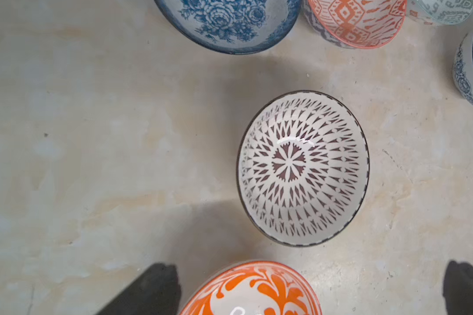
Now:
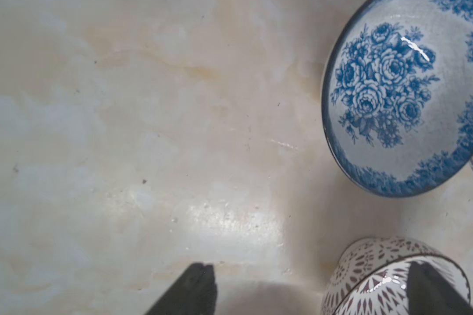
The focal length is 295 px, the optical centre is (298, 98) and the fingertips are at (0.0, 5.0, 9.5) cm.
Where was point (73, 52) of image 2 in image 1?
out of view
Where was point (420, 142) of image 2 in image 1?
[269, 27]
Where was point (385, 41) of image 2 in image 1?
out of view
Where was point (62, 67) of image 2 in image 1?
out of view
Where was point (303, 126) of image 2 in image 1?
[177, 54]
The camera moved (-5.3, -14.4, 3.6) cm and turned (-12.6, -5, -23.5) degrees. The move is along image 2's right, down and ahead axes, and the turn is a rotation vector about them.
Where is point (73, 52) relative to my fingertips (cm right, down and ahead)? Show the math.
Same point in image 1: out of view, so can't triangulate
Estimated depth ≈ 16.0 cm
Right of the camera = (x - centre x) × depth / focal length = (73 - 298) × 16.0 / 295 = -12.2 cm
Down from the camera = (y - centre y) × depth / focal length = (52 - 98) × 16.0 / 295 = -2.5 cm
From the fingertips = (right, down, depth) - fingertips = (-12.2, -2.5, 16.0) - (0.0, 5.0, 9.5) = (-12.2, -7.5, 6.5) cm
Between the fingers? no
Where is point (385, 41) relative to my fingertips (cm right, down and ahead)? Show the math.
Same point in image 1: out of view, so can't triangulate
Estimated depth ≈ 20.3 cm
Right of the camera ≈ 6.0 cm
Down from the camera ≈ -3.7 cm
From the fingertips = (right, down, depth) - fingertips = (6.0, -3.7, 20.3) - (0.0, 5.0, 9.5) = (6.0, -8.7, 10.8) cm
Between the fingers? no
